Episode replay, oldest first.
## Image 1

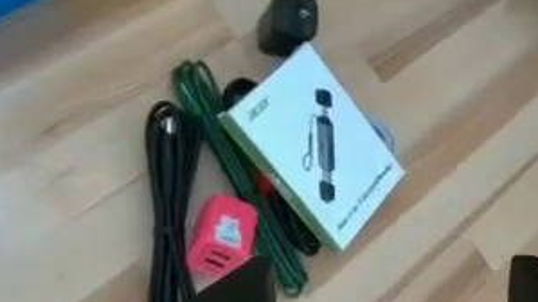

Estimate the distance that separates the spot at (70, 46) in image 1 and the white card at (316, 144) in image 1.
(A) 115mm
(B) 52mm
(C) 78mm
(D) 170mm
(D) 170mm
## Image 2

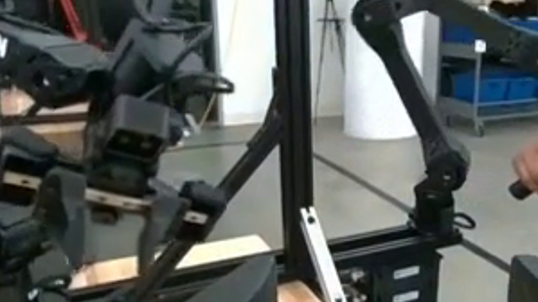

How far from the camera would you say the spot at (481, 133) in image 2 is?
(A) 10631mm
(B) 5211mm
(B) 5211mm
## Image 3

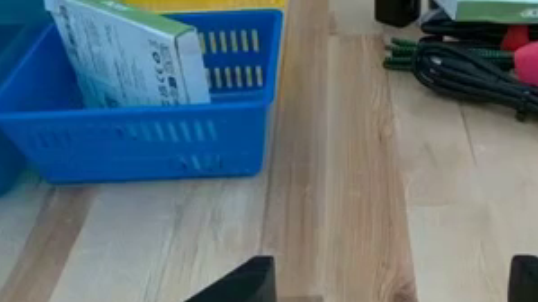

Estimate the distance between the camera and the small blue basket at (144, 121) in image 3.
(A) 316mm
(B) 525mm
(A) 316mm
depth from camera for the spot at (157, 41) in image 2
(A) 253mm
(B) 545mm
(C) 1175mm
(B) 545mm
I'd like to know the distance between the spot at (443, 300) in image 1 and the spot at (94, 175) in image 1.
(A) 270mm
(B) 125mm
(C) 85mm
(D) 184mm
(A) 270mm
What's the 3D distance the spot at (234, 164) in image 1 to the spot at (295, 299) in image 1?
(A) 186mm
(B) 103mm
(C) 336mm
(B) 103mm
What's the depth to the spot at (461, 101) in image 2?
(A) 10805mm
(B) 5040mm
(B) 5040mm
